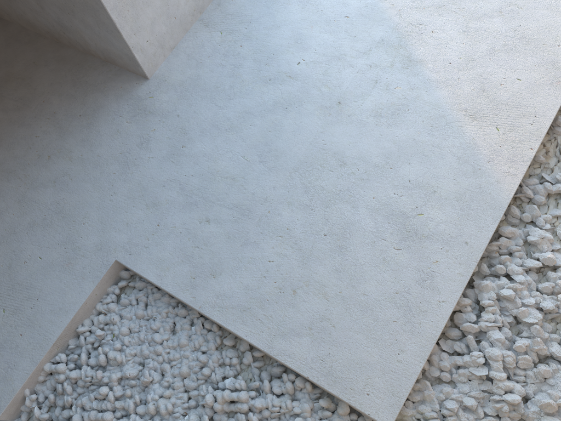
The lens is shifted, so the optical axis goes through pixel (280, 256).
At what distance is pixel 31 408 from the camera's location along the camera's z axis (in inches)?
71.6

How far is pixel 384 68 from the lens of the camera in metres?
2.02

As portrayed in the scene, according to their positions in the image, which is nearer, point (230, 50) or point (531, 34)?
point (531, 34)

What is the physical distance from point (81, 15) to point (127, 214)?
34.8 inches

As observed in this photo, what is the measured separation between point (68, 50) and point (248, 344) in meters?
1.78

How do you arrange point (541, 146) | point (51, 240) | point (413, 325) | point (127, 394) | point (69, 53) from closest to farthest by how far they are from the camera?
1. point (413, 325)
2. point (127, 394)
3. point (541, 146)
4. point (51, 240)
5. point (69, 53)

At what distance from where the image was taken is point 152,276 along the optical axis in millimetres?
1849

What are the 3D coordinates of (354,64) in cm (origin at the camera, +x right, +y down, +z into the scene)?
(32, -81, 205)

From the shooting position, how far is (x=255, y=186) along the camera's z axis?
192 cm

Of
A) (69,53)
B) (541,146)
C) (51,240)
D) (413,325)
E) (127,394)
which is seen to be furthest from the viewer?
(69,53)

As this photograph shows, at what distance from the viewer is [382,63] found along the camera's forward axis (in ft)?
6.66

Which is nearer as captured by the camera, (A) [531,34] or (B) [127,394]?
(B) [127,394]

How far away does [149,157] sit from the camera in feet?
6.80

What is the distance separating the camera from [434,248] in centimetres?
168

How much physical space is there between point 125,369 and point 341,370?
2.65ft

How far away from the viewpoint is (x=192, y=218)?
1.91 meters

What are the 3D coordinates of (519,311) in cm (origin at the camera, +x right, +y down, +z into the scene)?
(79, 18, 160)

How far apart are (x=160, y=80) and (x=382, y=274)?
1.37 metres

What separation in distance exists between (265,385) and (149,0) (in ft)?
5.43

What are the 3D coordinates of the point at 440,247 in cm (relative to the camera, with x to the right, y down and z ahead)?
(56, -3, 168)

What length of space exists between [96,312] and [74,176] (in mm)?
618

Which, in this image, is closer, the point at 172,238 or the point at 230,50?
the point at 172,238

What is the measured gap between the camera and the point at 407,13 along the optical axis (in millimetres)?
2106
